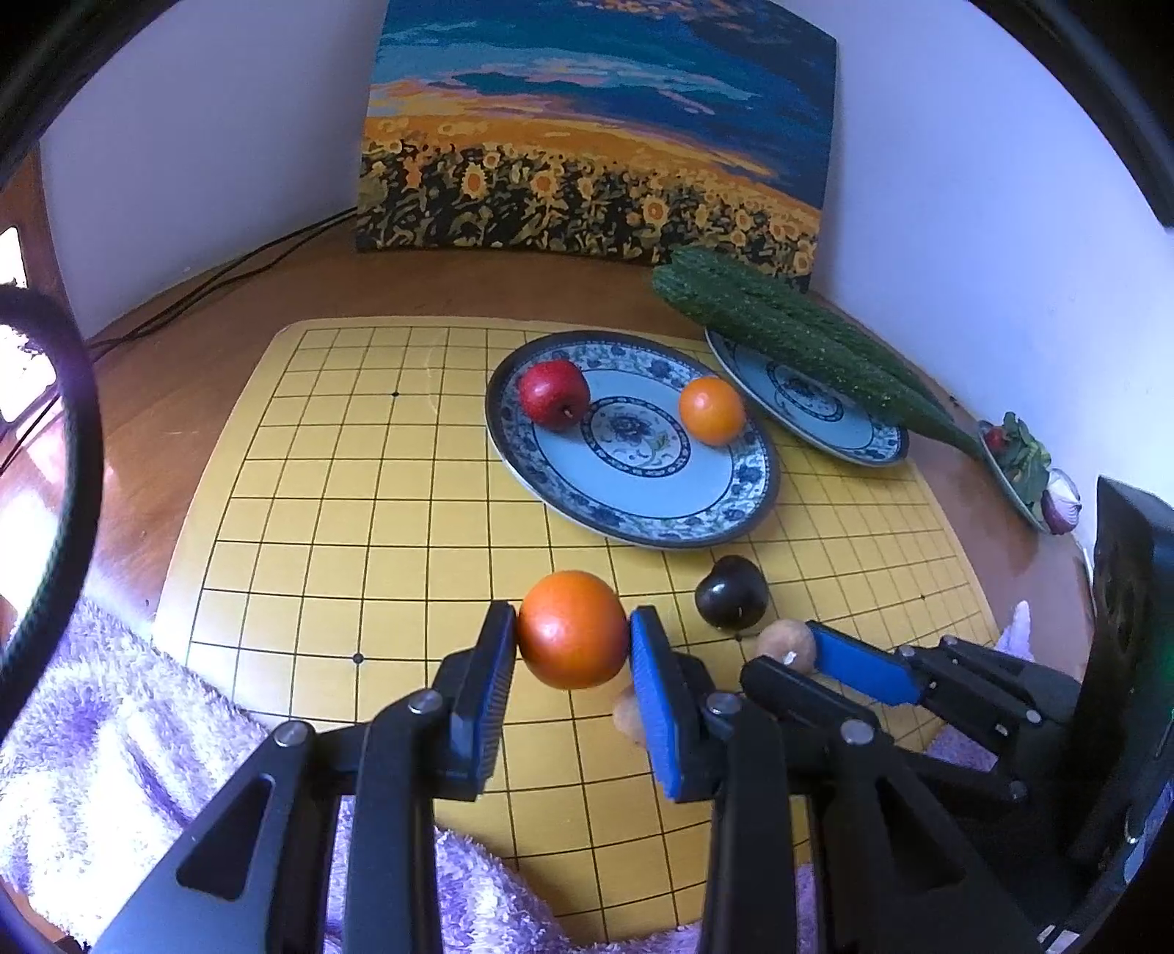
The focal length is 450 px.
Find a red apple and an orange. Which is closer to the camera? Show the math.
Red apple: pixel (552, 392), depth ≈ 19.0 cm
Orange: pixel (572, 621), depth ≈ 11.1 cm
Depths: 11.1 < 19.0
Closer to the camera: orange
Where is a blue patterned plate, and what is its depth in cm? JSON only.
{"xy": [625, 475], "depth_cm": 20.2}
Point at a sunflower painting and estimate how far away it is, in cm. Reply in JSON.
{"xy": [629, 130], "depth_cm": 31.3}
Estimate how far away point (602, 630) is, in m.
0.11
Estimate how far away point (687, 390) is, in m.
0.21
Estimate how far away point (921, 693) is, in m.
0.11
